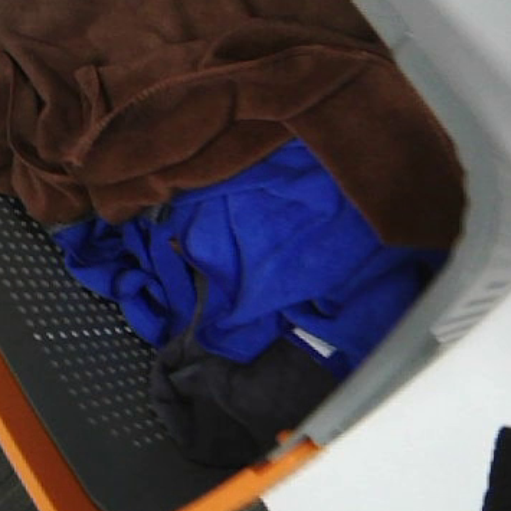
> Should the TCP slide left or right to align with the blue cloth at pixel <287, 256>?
right
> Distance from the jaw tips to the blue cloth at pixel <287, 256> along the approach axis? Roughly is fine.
27 cm
